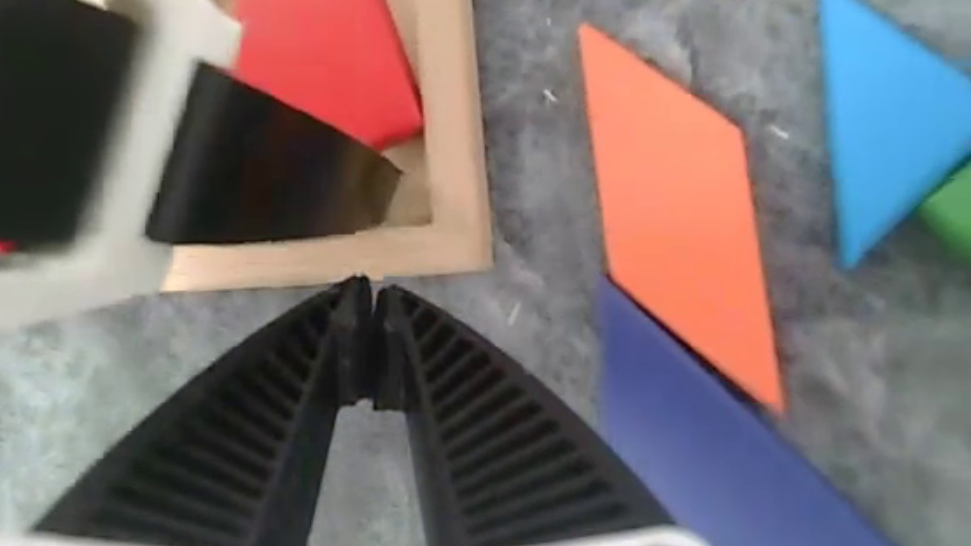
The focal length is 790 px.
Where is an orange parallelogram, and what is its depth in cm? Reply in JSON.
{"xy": [676, 214], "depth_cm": 13.9}
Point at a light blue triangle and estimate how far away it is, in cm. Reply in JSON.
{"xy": [884, 119], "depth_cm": 13.1}
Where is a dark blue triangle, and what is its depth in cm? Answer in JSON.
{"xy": [707, 461], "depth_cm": 13.5}
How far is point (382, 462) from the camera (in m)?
0.161
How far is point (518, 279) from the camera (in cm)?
15.5
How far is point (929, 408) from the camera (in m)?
0.132
